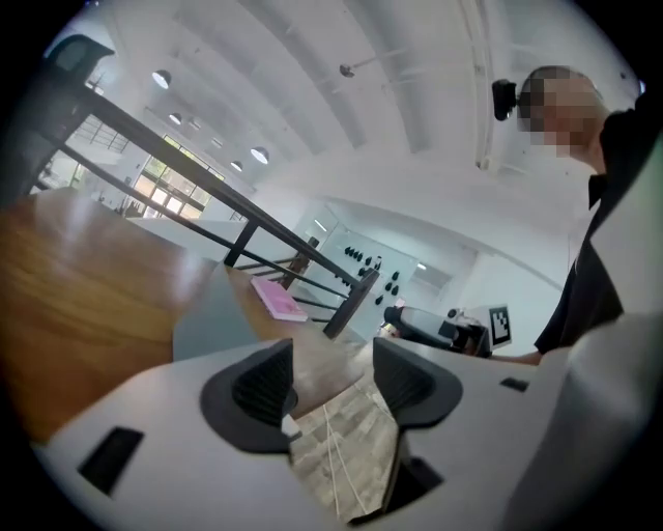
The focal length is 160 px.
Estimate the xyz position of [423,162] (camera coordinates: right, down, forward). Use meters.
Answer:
(1.552, -1.737, 2.167)

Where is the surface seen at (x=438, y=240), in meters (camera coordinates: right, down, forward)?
(2.663, -0.600, 3.445)

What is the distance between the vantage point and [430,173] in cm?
203.9

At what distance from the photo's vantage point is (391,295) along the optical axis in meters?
3.702

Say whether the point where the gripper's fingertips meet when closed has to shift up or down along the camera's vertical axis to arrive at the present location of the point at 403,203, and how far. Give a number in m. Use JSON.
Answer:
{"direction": "up", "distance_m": 0.952}

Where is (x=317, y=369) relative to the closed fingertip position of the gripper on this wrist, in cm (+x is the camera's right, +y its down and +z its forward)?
(-4.4, 21.1, 23.7)

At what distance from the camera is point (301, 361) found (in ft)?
1.132

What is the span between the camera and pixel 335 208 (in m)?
4.434

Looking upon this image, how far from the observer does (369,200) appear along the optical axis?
2486 millimetres

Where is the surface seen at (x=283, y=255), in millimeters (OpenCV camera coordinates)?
(-857, -148, 2675)

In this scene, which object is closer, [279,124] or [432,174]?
[432,174]

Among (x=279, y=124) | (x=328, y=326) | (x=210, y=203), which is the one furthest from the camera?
(x=210, y=203)

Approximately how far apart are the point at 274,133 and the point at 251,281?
5.141m

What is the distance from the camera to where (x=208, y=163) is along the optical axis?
170.32 inches

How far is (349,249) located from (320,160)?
8.955 feet

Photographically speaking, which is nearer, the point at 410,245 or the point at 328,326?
the point at 328,326

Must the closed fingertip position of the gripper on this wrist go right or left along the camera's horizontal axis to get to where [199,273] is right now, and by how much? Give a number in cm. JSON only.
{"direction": "left", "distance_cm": 41.3}

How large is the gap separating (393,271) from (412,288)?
3.413 feet

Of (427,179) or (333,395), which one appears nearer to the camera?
(333,395)

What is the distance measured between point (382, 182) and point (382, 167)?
40.6 cm

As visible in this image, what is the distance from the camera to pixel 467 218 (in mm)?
1573

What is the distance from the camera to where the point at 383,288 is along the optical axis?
3841 mm

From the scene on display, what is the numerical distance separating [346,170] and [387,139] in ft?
3.551

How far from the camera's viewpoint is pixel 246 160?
15.583 ft

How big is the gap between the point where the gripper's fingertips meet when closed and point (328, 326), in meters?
1.883

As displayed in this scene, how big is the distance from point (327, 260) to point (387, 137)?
117.68 inches

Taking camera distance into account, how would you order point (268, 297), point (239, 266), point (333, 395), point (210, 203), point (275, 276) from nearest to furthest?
point (333, 395)
point (268, 297)
point (239, 266)
point (275, 276)
point (210, 203)
